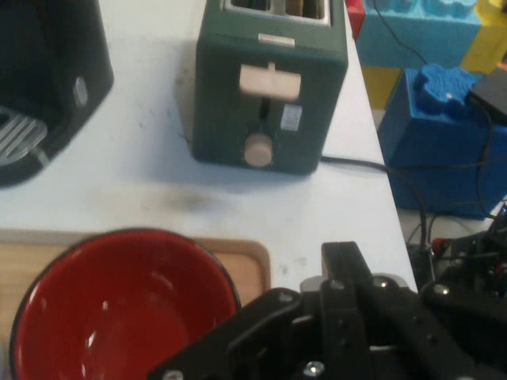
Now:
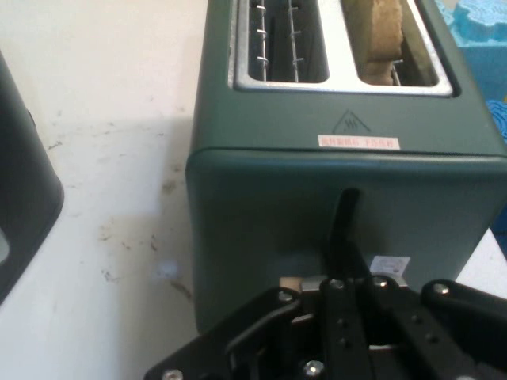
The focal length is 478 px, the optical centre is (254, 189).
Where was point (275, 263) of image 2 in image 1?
[236, 104]
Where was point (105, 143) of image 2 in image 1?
[140, 50]
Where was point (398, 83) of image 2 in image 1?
[312, 19]
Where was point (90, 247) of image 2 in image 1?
[130, 109]
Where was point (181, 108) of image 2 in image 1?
[190, 32]
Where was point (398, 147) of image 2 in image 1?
[294, 44]
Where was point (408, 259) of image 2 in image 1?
[301, 110]
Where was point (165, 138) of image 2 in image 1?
[180, 51]
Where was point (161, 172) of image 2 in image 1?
[176, 72]
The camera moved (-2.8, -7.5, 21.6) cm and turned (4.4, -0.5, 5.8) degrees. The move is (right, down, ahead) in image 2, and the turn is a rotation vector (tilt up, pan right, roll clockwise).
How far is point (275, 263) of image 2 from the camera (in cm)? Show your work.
Same point in image 1: (236, 104)
Lens distortion: small
Corrected for the turn = (236, 104) rotated by (-4.4, 0.5, -5.8) degrees = (234, 143)
Shift in y = 143 − 263 = -120 px
Pixels from centre = 143 − 189 = -46 px
Depth = (focal length × move down − pixels from centre × move ahead) / shift = (478 × (-7.5) − (-46) × 21.6) / (-120) = (-3585 − (-993.6)) / (-120) = -2591.4 / (-120) = 21.6 cm
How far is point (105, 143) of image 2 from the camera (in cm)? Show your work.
Same point in image 1: (140, 50)
Lens distortion: small
Corrected for the turn = (140, 50) rotated by (-4.4, 0.5, -5.8) degrees = (135, 101)
Shift in y = 101 − 143 = -42 px
Pixels from centre = 101 − 189 = -88 px
Depth = (focal length × move down − pixels from centre × move ahead) / shift = (478 × (-7.5) − (-88) × 21.6) / (-42) = (-3585 − (-1900.8)) / (-42) = -1684.2 / (-42) = 40.1 cm
